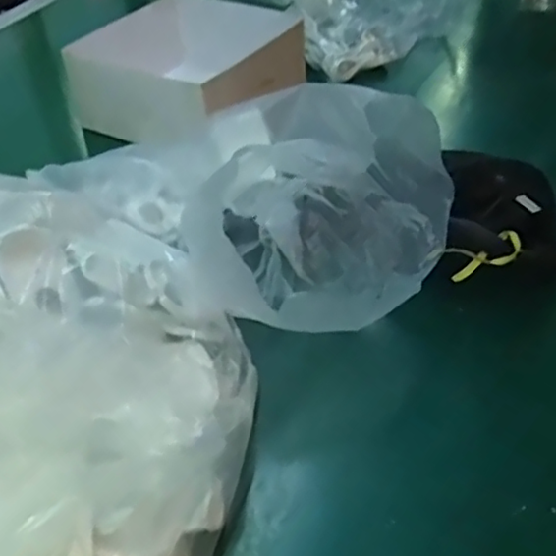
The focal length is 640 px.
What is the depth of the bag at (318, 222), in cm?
49.5
